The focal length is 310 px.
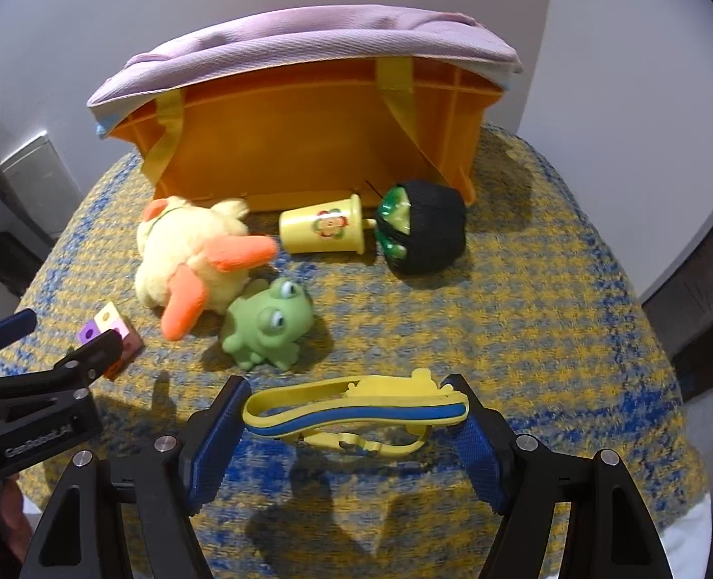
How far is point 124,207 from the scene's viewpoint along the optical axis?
0.26 m

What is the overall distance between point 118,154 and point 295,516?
540 mm

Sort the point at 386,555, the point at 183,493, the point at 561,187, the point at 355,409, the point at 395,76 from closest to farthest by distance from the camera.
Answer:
the point at 183,493 < the point at 355,409 < the point at 386,555 < the point at 395,76 < the point at 561,187

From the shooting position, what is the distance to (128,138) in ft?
0.52

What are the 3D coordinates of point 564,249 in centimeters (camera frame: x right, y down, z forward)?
(17.1, -3.3, 21.3)

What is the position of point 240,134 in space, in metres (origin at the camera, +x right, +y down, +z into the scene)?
(-0.077, -0.105, 0.181)

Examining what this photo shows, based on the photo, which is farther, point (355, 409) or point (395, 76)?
point (395, 76)

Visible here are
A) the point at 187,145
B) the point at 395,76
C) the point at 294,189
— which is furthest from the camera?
the point at 294,189

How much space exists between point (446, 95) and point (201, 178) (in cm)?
18.5

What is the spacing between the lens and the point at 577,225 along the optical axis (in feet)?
0.73

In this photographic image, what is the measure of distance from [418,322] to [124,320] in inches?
7.88

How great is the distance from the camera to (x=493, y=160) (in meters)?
0.28

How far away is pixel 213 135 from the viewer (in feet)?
0.58

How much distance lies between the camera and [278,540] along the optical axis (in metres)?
0.11

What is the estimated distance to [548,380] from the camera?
0.16m

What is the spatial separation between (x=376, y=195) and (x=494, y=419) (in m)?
0.19

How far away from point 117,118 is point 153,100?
0.03 meters

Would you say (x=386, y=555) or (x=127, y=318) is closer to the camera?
(x=386, y=555)

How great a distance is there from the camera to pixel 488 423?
81 millimetres

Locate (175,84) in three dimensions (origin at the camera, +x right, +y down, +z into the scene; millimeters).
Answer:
(-103, -119, 128)

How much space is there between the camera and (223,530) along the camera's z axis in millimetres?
112

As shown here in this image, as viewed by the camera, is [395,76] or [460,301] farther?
[460,301]

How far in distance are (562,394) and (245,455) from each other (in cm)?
18.6
